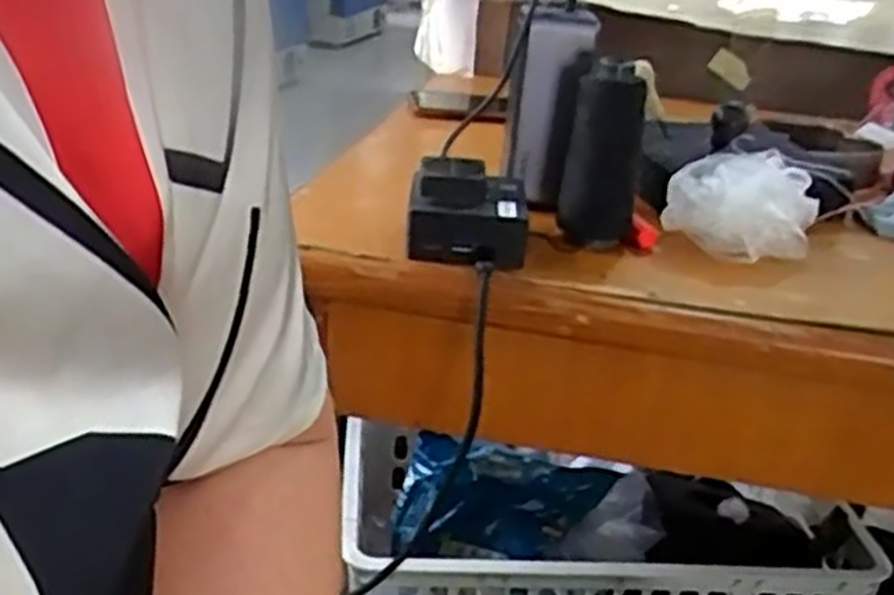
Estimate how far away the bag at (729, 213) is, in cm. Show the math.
Edges: (659, 216), (818, 216)
Actual size: about 10.2 cm
Size in pixels = 818 - 659 = 159 px
Focal length: about 940 px
Distance = focal length * actual size / size in pixels = 940 * 10.2 / 159 = 60.3 cm
